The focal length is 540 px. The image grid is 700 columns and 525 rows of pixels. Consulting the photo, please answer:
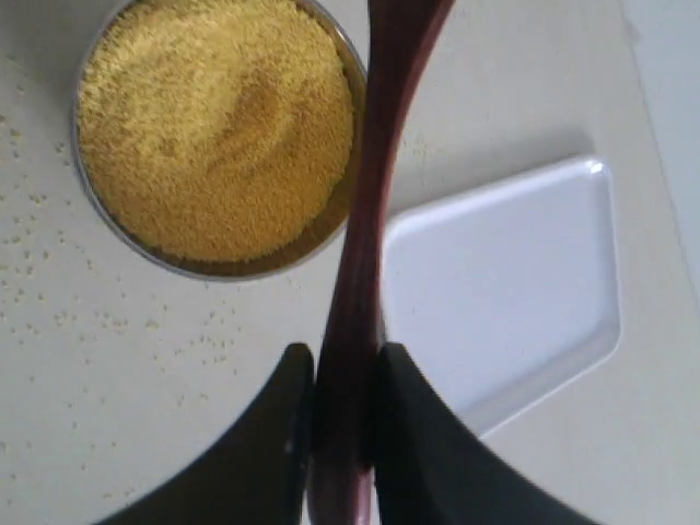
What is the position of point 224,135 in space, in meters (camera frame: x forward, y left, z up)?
(0.259, 0.059, 0.050)

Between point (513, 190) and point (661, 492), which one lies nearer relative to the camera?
point (513, 190)

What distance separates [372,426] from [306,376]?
0.061 feet

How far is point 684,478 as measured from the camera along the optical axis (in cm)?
62.2

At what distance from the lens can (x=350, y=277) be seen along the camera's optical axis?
0.346ft

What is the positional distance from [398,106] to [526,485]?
0.229 ft

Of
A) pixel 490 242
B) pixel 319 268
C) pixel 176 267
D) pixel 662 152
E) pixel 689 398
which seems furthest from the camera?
pixel 689 398

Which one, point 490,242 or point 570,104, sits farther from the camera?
point 570,104

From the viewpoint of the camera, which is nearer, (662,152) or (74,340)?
(74,340)

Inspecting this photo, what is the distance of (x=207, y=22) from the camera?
235 millimetres

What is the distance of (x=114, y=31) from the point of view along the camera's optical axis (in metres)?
0.215

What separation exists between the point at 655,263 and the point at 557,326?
157mm

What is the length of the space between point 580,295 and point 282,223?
1.065 ft

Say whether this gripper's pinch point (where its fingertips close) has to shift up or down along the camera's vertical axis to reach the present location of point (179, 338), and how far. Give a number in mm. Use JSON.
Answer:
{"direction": "down", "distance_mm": 23}

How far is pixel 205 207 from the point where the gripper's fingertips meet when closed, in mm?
156

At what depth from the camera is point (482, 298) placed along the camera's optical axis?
1.370 ft

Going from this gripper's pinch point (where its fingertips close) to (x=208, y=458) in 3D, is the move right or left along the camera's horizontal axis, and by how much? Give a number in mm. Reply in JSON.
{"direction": "left", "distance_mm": 18}

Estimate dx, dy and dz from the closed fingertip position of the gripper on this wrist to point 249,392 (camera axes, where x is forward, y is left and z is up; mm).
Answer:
(203, 58, -59)

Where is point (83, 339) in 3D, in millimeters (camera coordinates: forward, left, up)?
(271, 132, -50)

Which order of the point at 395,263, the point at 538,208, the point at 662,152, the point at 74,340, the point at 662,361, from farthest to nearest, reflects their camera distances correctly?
the point at 662,361
the point at 662,152
the point at 538,208
the point at 395,263
the point at 74,340

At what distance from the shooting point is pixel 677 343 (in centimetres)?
58.4

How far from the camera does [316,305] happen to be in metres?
0.341

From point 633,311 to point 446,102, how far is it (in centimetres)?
30.8

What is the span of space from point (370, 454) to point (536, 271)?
374 millimetres

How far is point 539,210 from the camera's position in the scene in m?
0.444

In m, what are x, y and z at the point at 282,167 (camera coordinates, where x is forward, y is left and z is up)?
(0.273, 0.033, 0.036)

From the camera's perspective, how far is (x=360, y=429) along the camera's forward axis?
4.10 inches
